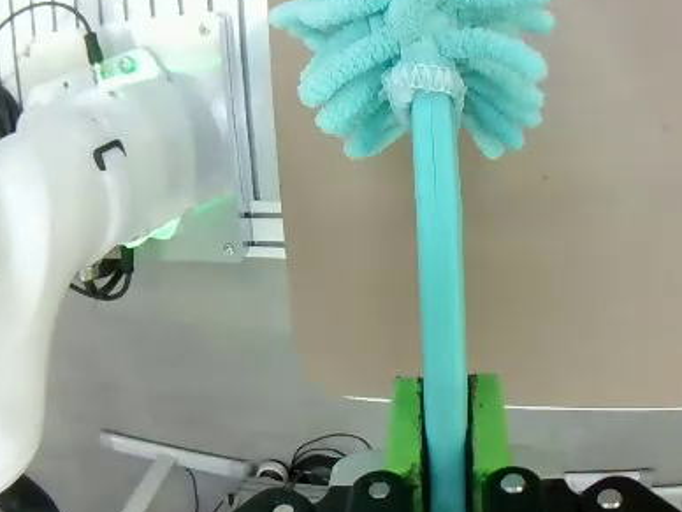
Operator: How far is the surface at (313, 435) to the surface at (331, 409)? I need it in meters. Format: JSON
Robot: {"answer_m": 0.108}
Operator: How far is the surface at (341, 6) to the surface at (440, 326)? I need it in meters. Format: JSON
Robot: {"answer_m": 0.074}
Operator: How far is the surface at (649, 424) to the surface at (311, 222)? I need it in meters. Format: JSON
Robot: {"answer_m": 1.272}
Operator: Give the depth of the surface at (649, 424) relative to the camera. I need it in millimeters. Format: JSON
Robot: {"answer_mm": 1367}
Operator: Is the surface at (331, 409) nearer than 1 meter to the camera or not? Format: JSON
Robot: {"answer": false}
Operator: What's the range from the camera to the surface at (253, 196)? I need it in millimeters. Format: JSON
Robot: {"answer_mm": 601}
